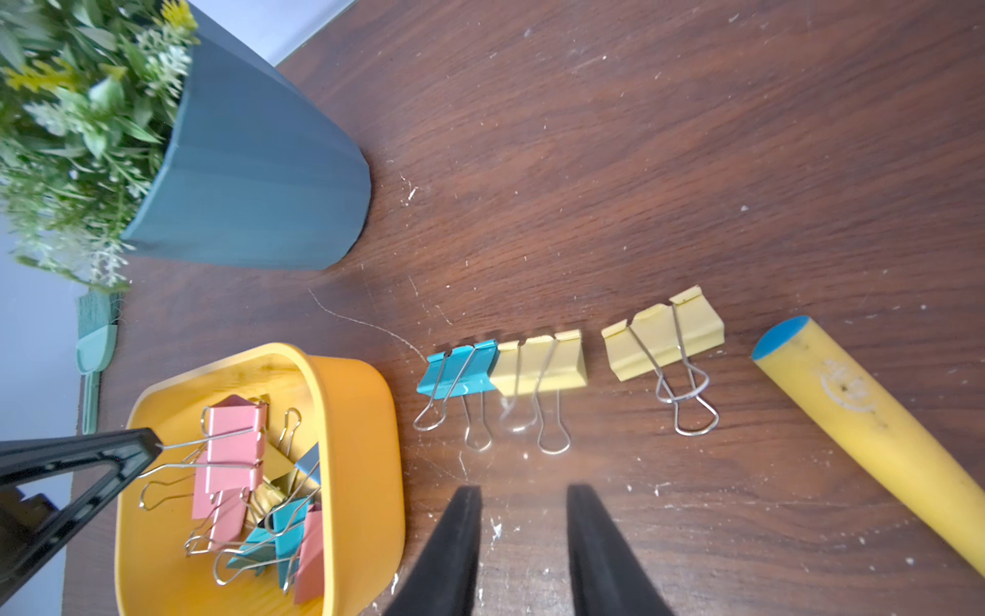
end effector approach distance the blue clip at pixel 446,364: 11.7 cm
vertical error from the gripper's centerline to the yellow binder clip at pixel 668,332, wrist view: up by 0.7 cm
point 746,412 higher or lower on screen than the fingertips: higher
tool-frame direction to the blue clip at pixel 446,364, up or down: down
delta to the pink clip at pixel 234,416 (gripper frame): left by 20.3 cm / down by 8.9 cm / forward by 12.9 cm
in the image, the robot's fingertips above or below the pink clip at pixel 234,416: below
